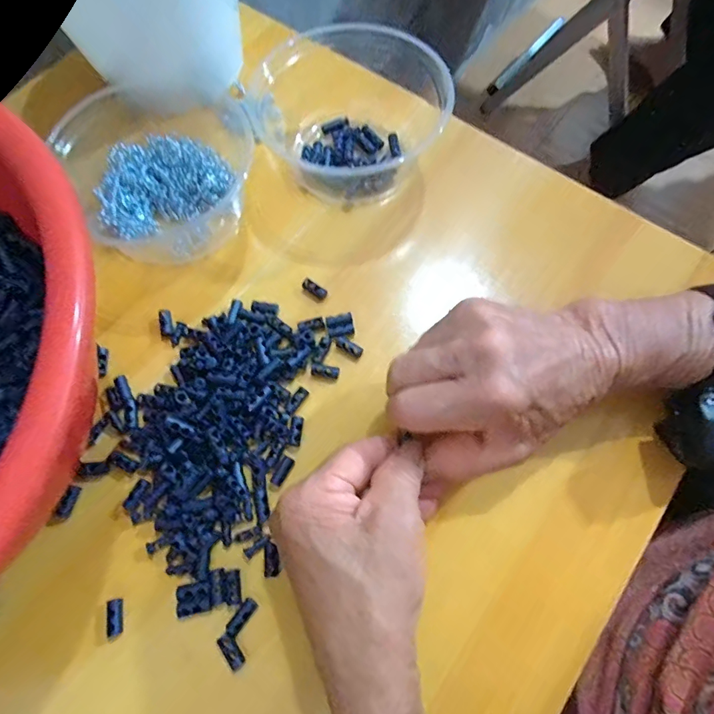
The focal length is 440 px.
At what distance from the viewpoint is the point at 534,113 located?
3.452ft

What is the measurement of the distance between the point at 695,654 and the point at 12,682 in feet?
1.543

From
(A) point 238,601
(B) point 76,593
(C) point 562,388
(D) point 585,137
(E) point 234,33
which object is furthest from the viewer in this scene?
(D) point 585,137

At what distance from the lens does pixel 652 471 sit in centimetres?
26.6

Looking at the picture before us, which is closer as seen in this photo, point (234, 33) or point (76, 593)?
point (234, 33)

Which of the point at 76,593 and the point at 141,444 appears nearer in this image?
the point at 141,444

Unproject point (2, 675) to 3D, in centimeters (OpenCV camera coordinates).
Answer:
(-27.8, 25.0, 34.3)

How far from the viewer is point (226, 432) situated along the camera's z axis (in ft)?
0.873

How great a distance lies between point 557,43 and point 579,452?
1114mm

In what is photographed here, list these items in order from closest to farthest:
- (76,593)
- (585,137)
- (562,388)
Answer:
(562,388), (76,593), (585,137)

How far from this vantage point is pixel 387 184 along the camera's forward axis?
0.337m

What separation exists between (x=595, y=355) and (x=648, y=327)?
0.118 feet

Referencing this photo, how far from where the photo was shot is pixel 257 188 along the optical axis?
33.4 cm

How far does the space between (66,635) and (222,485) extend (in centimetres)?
28.7

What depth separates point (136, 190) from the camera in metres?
0.320

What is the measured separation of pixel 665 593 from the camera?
252mm

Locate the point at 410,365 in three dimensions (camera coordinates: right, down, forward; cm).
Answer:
(2.7, 0.5, 22.0)

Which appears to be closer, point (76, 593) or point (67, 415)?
point (67, 415)

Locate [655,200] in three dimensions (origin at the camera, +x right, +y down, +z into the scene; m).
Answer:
(0.665, -0.349, 0.974)

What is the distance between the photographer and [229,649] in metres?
0.234

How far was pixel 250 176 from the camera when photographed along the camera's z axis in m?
0.335

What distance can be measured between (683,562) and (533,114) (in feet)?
3.554

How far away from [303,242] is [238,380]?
11.8cm
